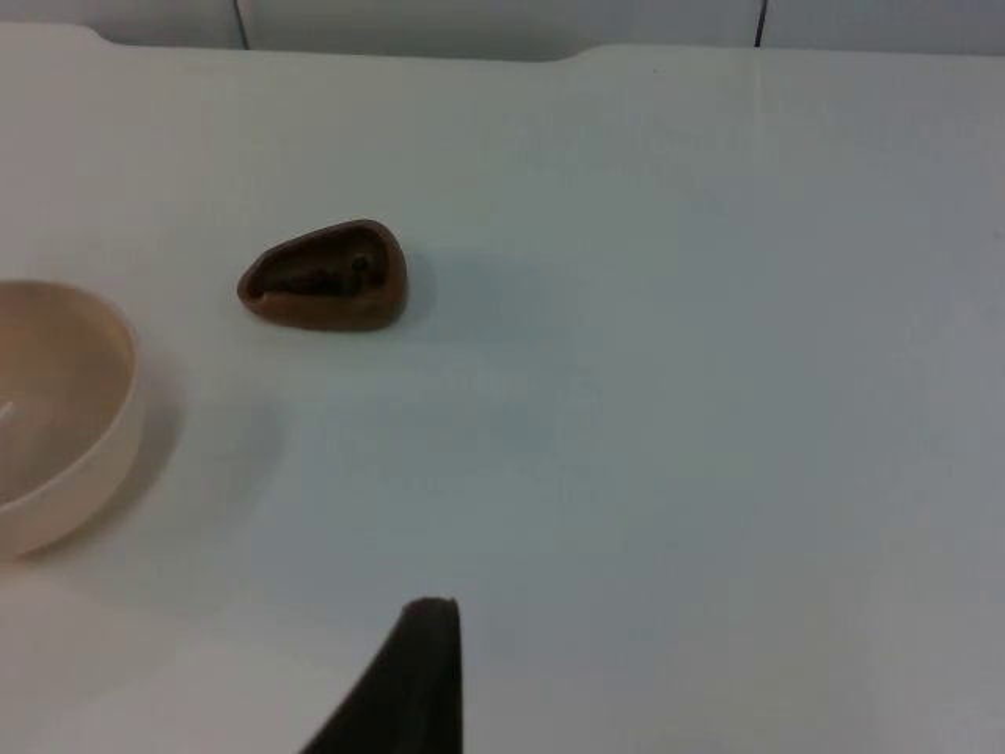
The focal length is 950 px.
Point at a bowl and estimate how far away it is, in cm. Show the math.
Location: (55, 412)
Opposite edges: (73, 286), (73, 531)
Apparent size = 531 − 286 = 245 px
Actual size ≈ 12.2 cm
Distance = focal length × actual size ÷ apparent size = 950 × 12.2 ÷ 245 = 47.3 cm
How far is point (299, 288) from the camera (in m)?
0.538
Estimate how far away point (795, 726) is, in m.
0.386
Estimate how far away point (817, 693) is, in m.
0.394
